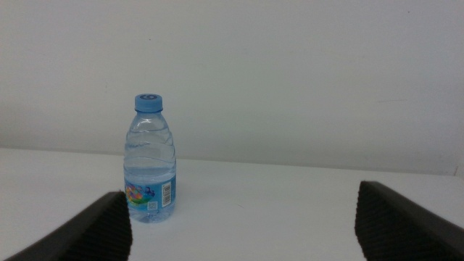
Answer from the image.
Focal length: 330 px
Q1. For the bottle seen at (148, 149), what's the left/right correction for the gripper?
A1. For the bottle seen at (148, 149): 11.1 centimeters left.

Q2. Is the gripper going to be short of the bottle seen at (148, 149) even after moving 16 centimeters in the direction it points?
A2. yep

